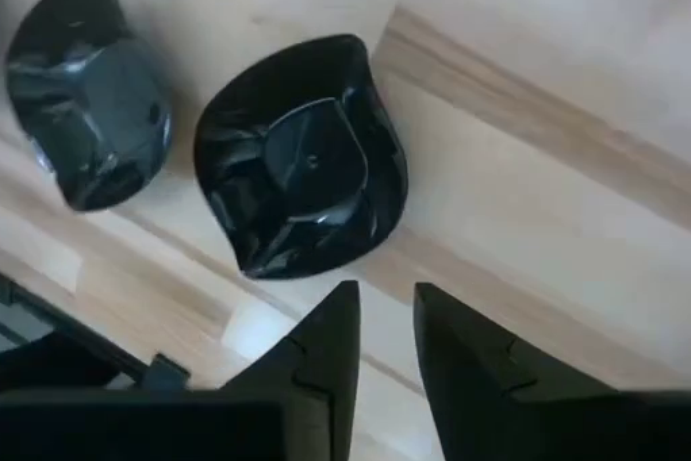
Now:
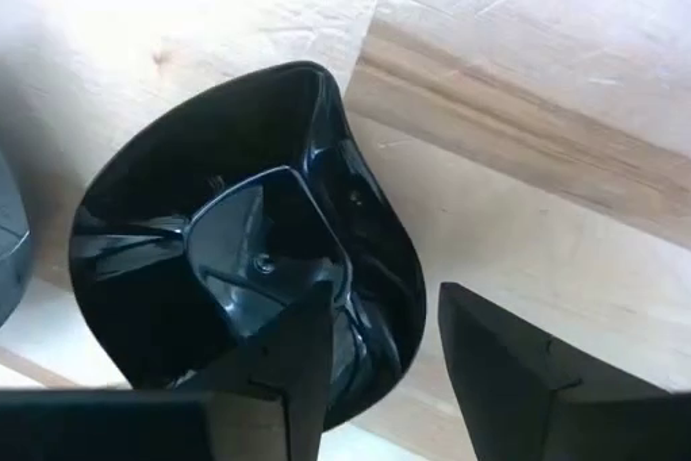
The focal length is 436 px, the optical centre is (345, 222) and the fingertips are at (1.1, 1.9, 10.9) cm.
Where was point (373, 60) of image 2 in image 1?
[395, 33]
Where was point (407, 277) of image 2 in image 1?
[400, 175]
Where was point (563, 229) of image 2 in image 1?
[504, 154]
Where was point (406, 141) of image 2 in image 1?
[410, 87]
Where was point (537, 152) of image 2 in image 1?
[492, 102]
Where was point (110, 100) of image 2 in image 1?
[222, 44]
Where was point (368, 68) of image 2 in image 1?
[391, 38]
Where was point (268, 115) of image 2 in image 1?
[325, 65]
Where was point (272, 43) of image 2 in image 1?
[331, 16]
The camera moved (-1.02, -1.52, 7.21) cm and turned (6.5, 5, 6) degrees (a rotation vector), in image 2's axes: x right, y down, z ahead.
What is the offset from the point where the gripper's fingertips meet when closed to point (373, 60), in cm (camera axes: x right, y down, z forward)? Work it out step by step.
Same point in image 1: (395, 33)
Lens distortion: small
Without the rotation = (395, 33) rotated by (-6.5, -5, -6) degrees = (339, 88)
Parallax in x = 339 - 373 = -34 px
Pixels from centre = 339 - 345 = -6 px
Depth = (focal length · move right - pixels from centre · move ahead) / parallax = (436 · (-1.02) - (-6) · 7.21) / (-34) = (-444.72 - (-43.26)) / (-34) = -401.46 / (-34) = 11.8 cm
Right of the camera = (x - centre x) · depth / focal length = (373 - 345) · 11.8 / 436 = 0.8 cm
Down from the camera = (y - centre y) · depth / focal length = (60 - 222) · 11.8 / 436 = -4.4 cm
Offset = (right, down, depth) - fingertips = (0.8, -4.4, 11.8) - (1.1, 1.9, 10.9) = (-0.3, -6.3, 0.9) cm
Is that point where the fingertips would close? no
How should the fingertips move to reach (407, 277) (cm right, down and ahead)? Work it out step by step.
Same point in image 1: (400, 175)
Lens distortion: small
Without the rotation = (400, 175) rotated by (-6.5, -5, -6) degrees = (359, 221)
Parallax in y = 221 - 277 = -56 px
Pixels from centre = 221 - 222 = -1 px
Depth = (focal length · move down - pixels from centre · move ahead) / parallax = (436 · (-1.52) - (-1) · 7.21) / (-56) = (-662.72 - (-7.21)) / (-56) = -655.51 / (-56) = 11.7 cm
Right of the camera = (x - centre x) · depth / focal length = (407 - 345) · 11.7 / 436 = 1.7 cm
Down from the camera = (y - centre y) · depth / focal length = (277 - 222) · 11.7 / 436 = 1.5 cm
Offset = (right, down, depth) - fingertips = (1.7, 1.5, 11.7) - (1.1, 1.9, 10.9) = (0.6, -0.4, 0.8) cm
Is that point where the fingertips would close? maybe
